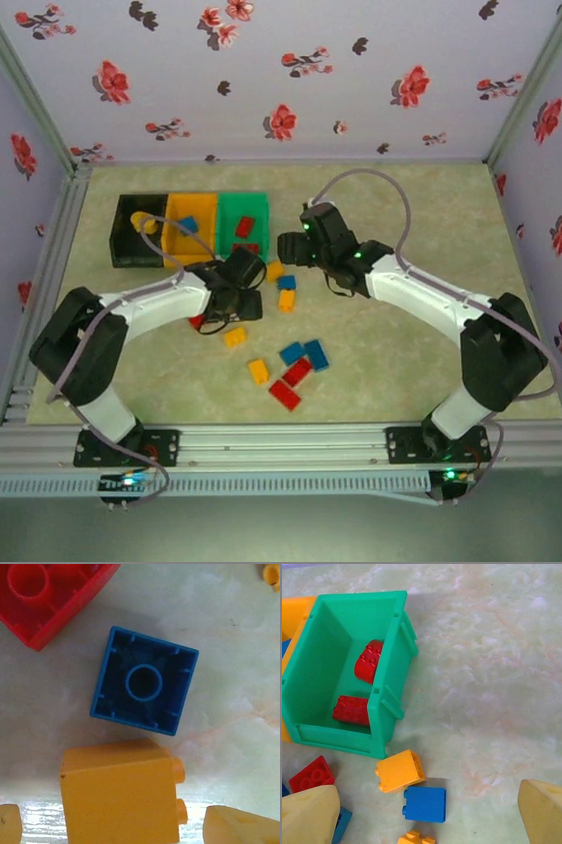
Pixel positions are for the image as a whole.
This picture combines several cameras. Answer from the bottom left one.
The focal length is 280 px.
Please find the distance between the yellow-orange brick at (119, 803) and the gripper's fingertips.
Around 5 millimetres
